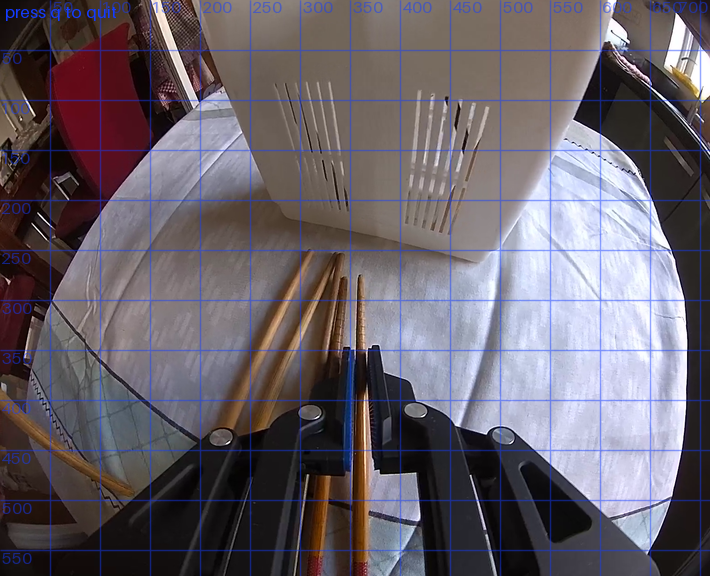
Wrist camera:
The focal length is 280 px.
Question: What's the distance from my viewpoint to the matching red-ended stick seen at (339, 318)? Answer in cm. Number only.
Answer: 14.2

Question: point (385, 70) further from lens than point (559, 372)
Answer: no

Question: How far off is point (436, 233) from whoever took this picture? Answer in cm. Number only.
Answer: 13.8

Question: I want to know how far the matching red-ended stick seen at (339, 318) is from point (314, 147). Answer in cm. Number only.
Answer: 8.3

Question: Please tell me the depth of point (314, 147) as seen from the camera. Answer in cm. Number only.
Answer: 11.0

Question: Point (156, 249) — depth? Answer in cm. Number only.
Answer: 17.7

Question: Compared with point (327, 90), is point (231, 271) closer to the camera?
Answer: no

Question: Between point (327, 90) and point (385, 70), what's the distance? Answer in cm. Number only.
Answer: 2.3

